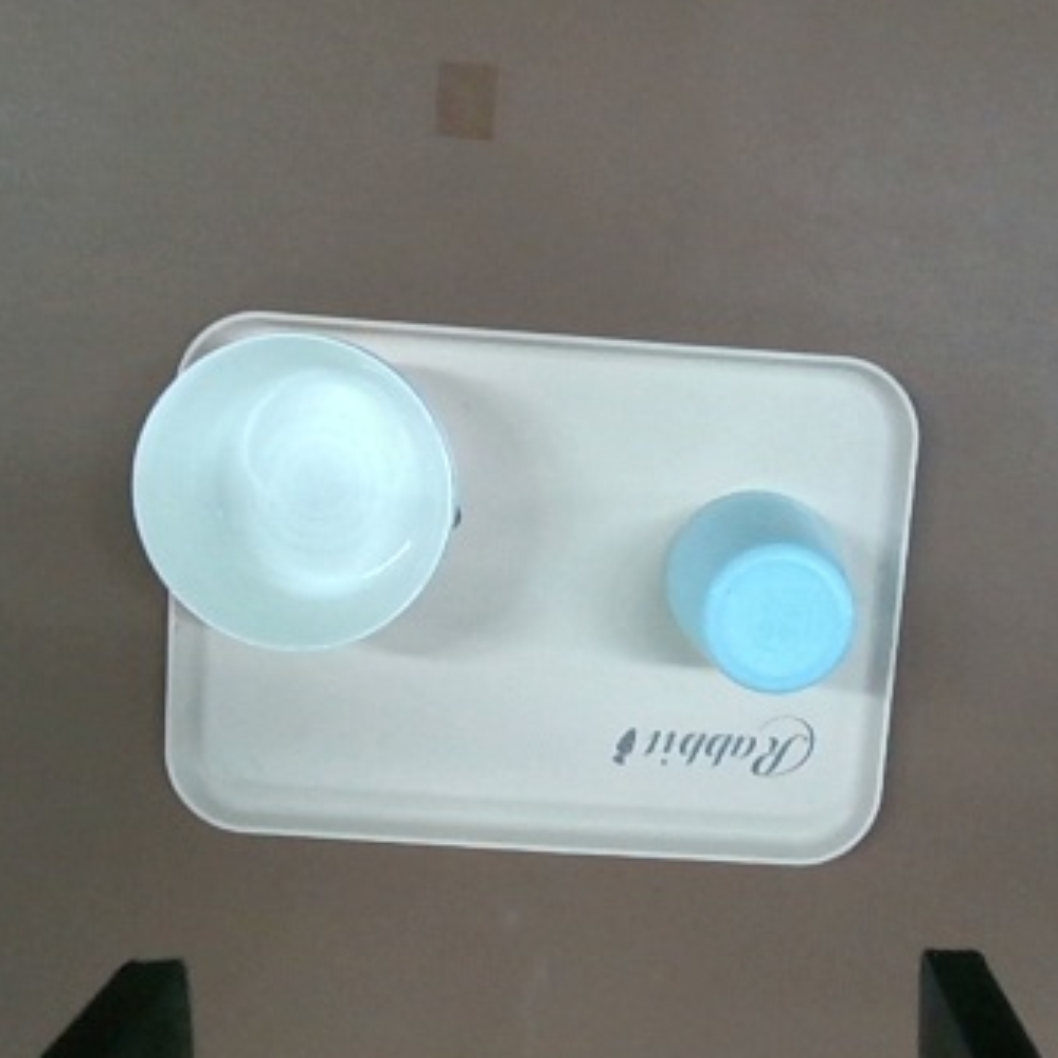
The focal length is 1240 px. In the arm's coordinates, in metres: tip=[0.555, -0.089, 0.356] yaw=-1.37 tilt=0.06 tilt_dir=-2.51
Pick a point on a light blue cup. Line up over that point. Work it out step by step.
Light blue cup: pixel (760, 592)
Going straight down, the gripper lands at: (593, 539)
Gap right in the image ≈ 0.060 m
Gap up in the image ≈ -0.006 m
Image right, in the arm's axes = (cos(yaw), sin(yaw)) = (cos(-1.37), sin(-1.37)) = (0.199, -0.980)
Image up, in the arm's axes = (-sin(yaw), cos(yaw)) = (0.980, 0.199)
Move = gap right * image right + gap up * image up = 0.060 * (0.199, -0.980) + (-0.006) * (0.980, 0.199) = (0.006, -0.060) m
Target = tip + move = (0.555, -0.089) + (0.006, -0.060) = (0.561, -0.149) m
Length of the move = sqrt(0.006^2 + (-0.060)^2) = 0.060 m
Lined up before the move (within 0.02 m)? 0.060 >= 0.02, so no
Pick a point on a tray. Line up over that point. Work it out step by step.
Tray: pixel (535, 706)
Going straight down, the gripper lands at: (593, 539)
Gap right in the image ≈ -0.027 m
Gap up in the image ≈ -0.072 m
Image right, in the arm's axes = (cos(yaw), sin(yaw)) = (cos(-1.37), sin(-1.37)) = (0.199, -0.980)
Image up, in the arm's axes = (-sin(yaw), cos(yaw)) = (0.980, 0.199)
Move = gap right * image right + gap up * image up = -0.027 * (0.199, -0.980) + (-0.072) * (0.980, 0.199) = (-0.076, 0.012) m
Target = tip + move = (0.555, -0.089) + (-0.076, 0.012) = (0.479, -0.077) m
Length of the move = sqrt((-0.076)^2 + 0.012^2) = 0.077 m
Lined up before the move (within 0.02 m)? 0.077 >= 0.02, so no
